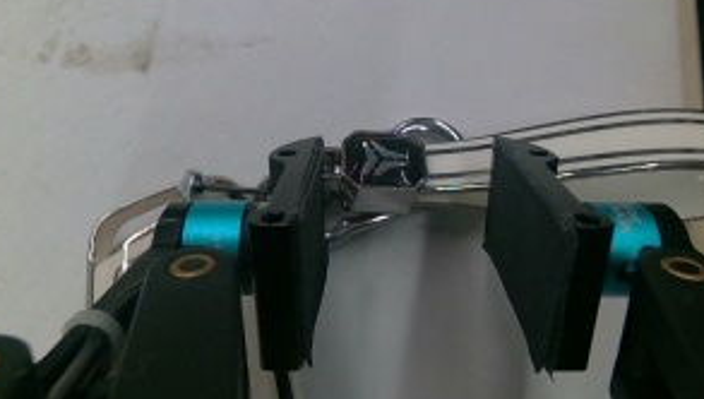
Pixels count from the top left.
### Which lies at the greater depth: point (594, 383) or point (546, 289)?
point (594, 383)

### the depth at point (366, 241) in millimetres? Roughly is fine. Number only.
125

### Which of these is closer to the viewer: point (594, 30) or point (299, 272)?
point (299, 272)

